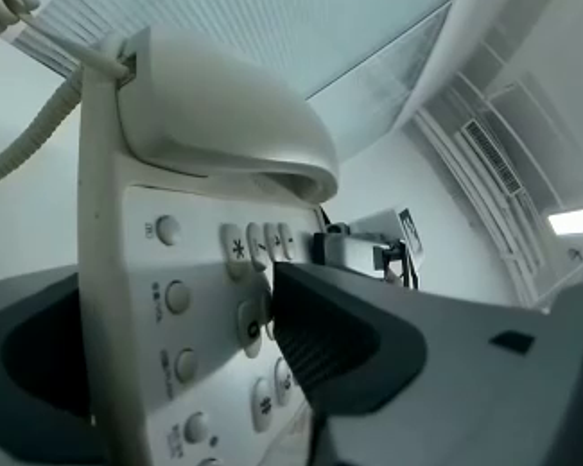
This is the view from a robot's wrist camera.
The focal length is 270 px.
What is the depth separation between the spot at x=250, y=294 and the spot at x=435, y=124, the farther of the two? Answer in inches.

Roughly 114.1 in farther from the camera.

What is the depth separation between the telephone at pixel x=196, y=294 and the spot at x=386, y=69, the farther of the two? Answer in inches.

Roughly 54.0 in farther from the camera.

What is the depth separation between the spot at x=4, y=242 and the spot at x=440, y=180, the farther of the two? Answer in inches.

Roughly 124.2 in farther from the camera.

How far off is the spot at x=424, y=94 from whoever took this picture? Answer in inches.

100.0 in.

